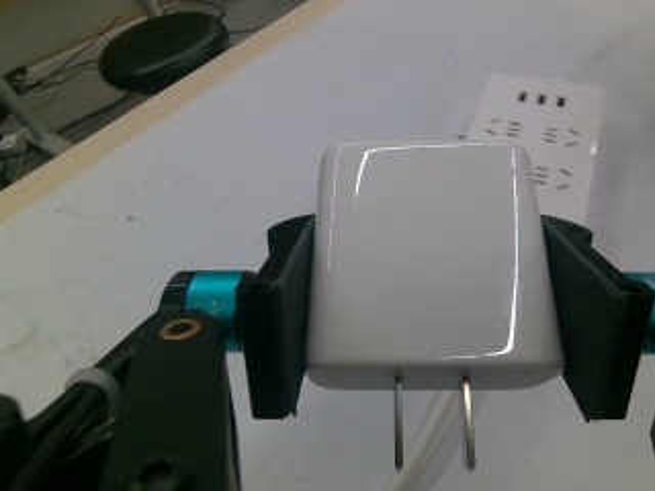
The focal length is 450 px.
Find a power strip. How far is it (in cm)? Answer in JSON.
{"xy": [539, 127], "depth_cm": 31.0}
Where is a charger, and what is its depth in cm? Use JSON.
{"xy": [426, 262], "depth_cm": 9.4}
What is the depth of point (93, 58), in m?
1.999
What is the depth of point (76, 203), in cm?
35.7
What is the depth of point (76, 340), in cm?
27.4
